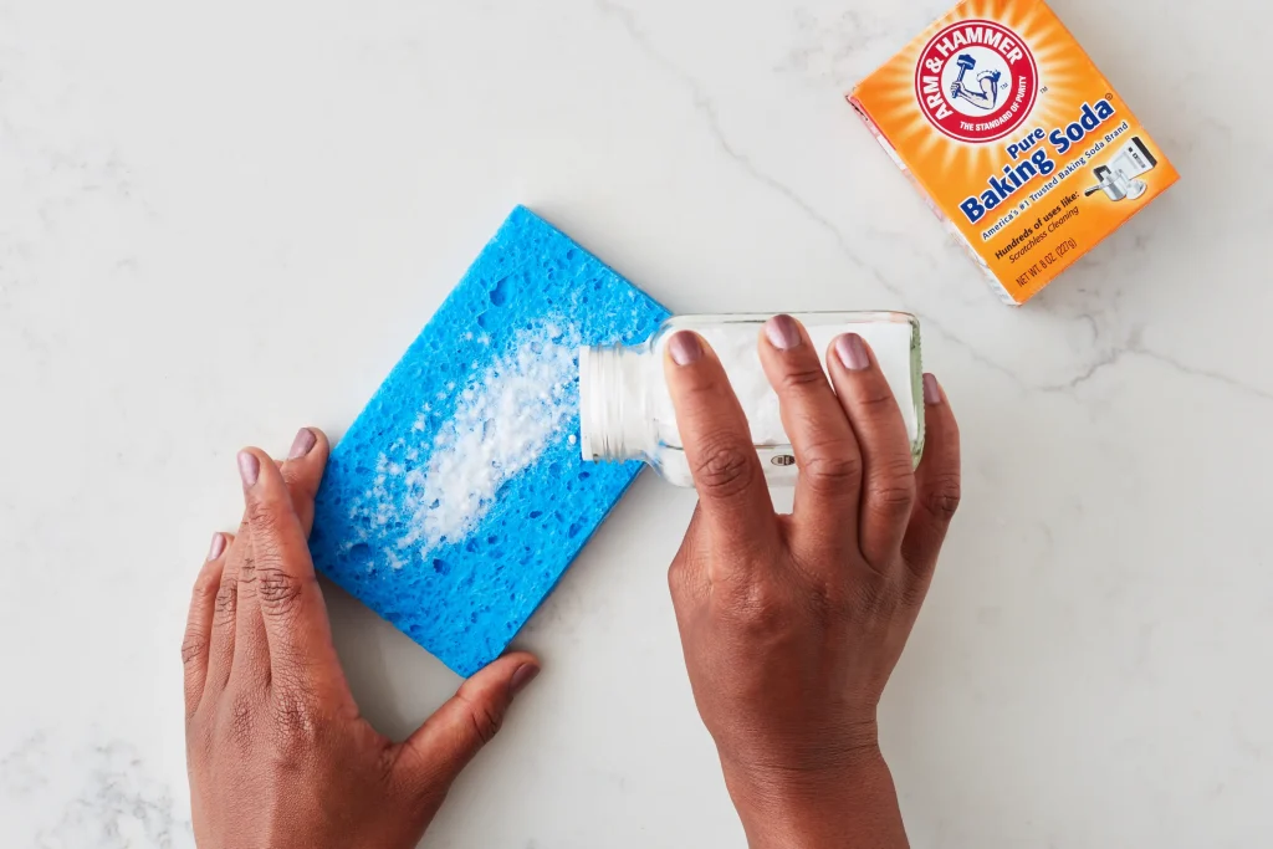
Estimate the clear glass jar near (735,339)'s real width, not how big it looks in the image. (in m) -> About 0.055 m across.
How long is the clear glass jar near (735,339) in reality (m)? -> 0.107 m or so.
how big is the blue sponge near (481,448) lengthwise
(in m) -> I make the blue sponge near (481,448) about 0.158 m.
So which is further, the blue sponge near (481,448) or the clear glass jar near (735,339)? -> The blue sponge, by depth.
